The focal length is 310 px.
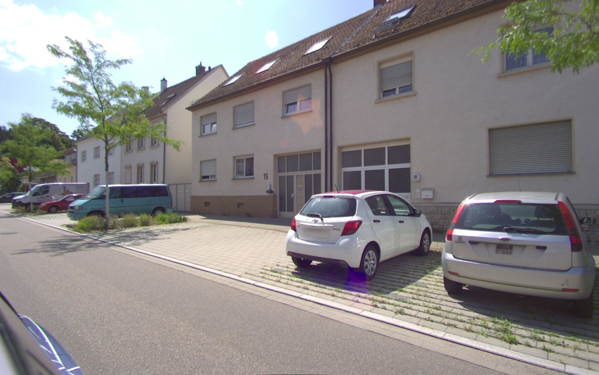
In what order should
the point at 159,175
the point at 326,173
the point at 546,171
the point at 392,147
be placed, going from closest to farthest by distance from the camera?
the point at 546,171 → the point at 392,147 → the point at 326,173 → the point at 159,175

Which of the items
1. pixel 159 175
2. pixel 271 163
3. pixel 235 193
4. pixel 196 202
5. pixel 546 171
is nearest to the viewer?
pixel 546 171

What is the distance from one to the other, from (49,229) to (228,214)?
834cm

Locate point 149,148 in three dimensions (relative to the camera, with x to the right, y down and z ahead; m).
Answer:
(-11.70, -2.95, 25.04)

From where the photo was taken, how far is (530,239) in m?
3.58

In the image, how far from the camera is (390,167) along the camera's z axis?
12167 mm

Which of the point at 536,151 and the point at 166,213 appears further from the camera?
the point at 166,213

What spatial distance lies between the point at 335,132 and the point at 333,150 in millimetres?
760

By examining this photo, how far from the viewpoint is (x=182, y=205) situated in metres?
22.0

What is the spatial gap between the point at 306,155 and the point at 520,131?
27.2 ft

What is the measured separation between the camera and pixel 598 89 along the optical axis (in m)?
8.22

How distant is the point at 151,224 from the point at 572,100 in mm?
15877

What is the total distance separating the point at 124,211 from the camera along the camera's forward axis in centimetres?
1526

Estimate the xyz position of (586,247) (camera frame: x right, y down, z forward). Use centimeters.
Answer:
(315, 64, 336)

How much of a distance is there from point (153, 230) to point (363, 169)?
9.05 m

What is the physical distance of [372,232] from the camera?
5.27 metres

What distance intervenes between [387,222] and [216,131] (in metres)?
15.6

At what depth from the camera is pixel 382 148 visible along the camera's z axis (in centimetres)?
1242

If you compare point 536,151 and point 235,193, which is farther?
point 235,193

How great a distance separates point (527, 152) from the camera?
30.4ft

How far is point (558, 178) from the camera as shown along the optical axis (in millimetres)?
8692

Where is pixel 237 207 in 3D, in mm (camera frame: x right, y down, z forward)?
(-3266, 1141, 17673)

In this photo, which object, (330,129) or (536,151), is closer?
(536,151)
